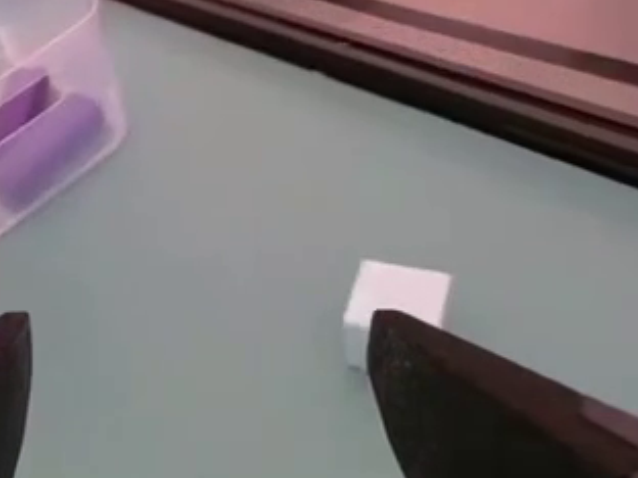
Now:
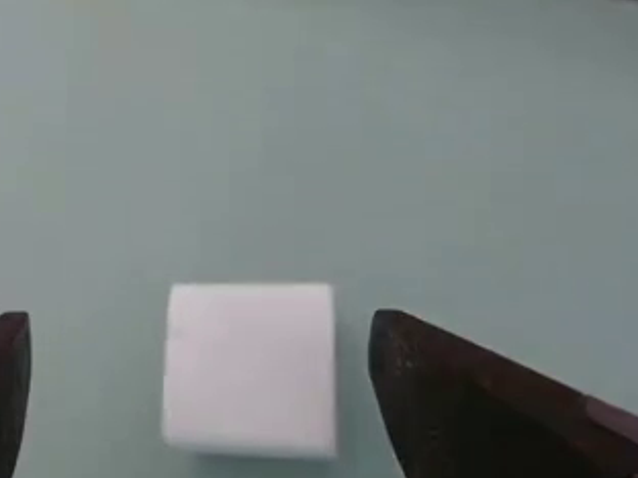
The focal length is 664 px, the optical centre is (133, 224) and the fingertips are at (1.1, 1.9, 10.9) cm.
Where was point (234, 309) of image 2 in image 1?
[395, 277]
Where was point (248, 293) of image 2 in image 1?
[405, 270]
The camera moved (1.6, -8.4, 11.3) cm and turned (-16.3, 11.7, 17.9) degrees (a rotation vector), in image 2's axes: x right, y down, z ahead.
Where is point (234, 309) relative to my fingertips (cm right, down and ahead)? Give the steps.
Match in image 1: (395, 277)
Lens distortion: small
Corrected for the turn = (395, 277) rotated by (16.3, -11.7, -17.9) degrees = (230, 30)
Shift in y = 30 − 309 = -279 px
Pixels from centre = 30 − 224 = -194 px
Depth = (focal length × move down − pixels from centre × move ahead) / shift = (664 × (-8.4) − (-194) × 11.3) / (-279) = (-5577.6 − (-2192.2)) / (-279) = -3385.4 / (-279) = 12.1 cm
Right of the camera = (x − centre x) × depth / focal length = (234 − 133) × 12.1 / 664 = 1.8 cm
Down from the camera = (y − centre y) × depth / focal length = (309 − 224) × 12.1 / 664 = 1.5 cm
Offset = (right, down, depth) − fingertips = (1.8, 1.5, 12.1) − (1.1, 1.9, 10.9) = (0.7, -0.4, 1.2) cm
Would the fingertips close on that exact spot? maybe
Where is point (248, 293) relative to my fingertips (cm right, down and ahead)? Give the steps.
Match in image 1: (405, 270)
Lens distortion: small
Corrected for the turn = (405, 270) rotated by (16.3, -11.7, -17.9) degrees = (237, 20)
Shift in y = 20 − 293 = -273 px
Pixels from centre = 20 − 224 = -204 px
Depth = (focal length × move down − pixels from centre × move ahead) / shift = (664 × (-8.4) − (-204) × 11.3) / (-273) = (-5577.6 − (-2305.2)) / (-273) = -3272.4 / (-273) = 12.0 cm
Right of the camera = (x − centre x) × depth / focal length = (248 − 133) × 12.0 / 664 = 2.1 cm
Down from the camera = (y − centre y) × depth / focal length = (293 − 224) × 12.0 / 664 = 1.2 cm
Offset = (right, down, depth) − fingertips = (2.1, 1.2, 12.0) − (1.1, 1.9, 10.9) = (1.0, -0.7, 1.1) cm
Would the fingertips close on that exact spot? maybe
